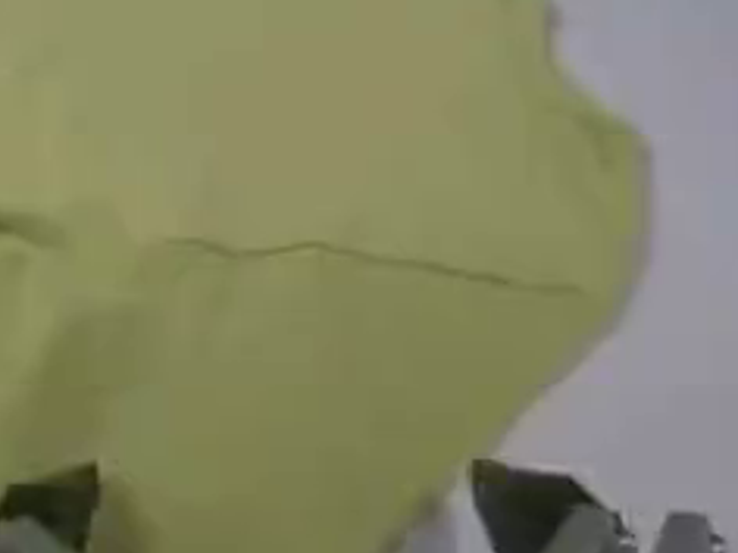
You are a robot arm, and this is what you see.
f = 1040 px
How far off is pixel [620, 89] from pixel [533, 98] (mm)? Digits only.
43

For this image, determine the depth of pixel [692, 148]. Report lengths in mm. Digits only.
359

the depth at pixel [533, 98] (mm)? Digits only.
365

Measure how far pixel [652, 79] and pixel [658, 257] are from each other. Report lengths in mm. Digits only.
117

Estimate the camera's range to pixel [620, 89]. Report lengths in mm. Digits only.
388

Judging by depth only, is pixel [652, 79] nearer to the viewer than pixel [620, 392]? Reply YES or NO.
NO

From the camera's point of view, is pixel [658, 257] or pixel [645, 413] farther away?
pixel [658, 257]

